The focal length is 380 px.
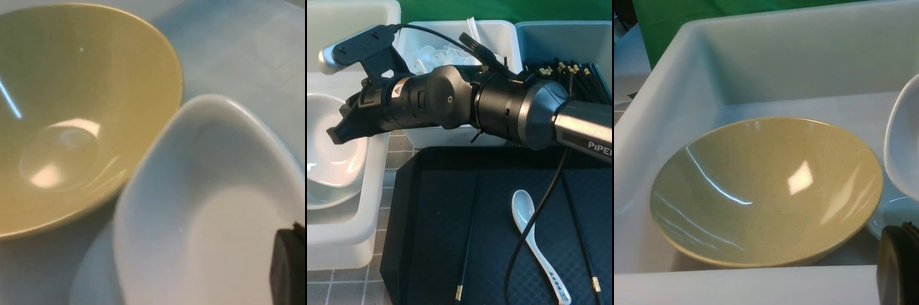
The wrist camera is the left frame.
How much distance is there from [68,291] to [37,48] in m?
0.208

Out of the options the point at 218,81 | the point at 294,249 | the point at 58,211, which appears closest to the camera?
the point at 294,249

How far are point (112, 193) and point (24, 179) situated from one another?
134 millimetres

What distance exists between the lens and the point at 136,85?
31.4cm

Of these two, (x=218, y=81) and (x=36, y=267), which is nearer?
(x=36, y=267)

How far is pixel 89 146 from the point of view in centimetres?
32.8

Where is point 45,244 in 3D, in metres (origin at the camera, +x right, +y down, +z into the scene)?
(-0.080, 0.070, 0.295)

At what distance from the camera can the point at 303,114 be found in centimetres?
33.2

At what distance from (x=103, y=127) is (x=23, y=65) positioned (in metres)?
0.091

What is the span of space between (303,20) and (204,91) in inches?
5.66

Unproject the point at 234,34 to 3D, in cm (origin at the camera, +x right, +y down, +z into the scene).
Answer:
(8.9, -12.9, 41.7)

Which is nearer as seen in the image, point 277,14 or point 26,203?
point 26,203

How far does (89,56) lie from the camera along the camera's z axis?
1.122ft

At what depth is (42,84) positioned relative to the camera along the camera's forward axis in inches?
13.84

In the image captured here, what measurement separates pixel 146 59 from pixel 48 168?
0.395 ft

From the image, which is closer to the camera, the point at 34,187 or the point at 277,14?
the point at 34,187

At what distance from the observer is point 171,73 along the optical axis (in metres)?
0.282

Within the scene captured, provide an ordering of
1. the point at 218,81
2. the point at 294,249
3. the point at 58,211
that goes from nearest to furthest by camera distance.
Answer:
the point at 294,249 → the point at 58,211 → the point at 218,81

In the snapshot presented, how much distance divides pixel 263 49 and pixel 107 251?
0.258 metres

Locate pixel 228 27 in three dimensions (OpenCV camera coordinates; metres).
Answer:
(0.084, -0.138, 0.425)

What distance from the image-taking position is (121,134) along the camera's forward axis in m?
0.315

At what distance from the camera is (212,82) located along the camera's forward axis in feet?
1.239

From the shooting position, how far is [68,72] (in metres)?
0.349
